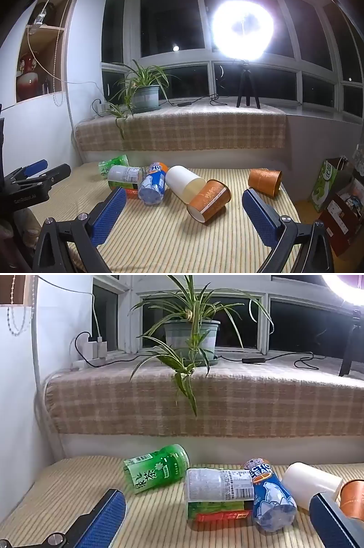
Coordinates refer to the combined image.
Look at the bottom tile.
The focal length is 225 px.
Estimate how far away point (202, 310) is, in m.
0.505
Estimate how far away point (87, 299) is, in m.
0.573
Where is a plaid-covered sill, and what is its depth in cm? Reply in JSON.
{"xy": [225, 404], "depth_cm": 45.3}
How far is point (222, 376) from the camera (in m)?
0.435
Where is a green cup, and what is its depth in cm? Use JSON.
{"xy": [157, 469], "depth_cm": 38.7}
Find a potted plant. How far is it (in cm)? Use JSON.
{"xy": [191, 336], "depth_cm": 38.6}
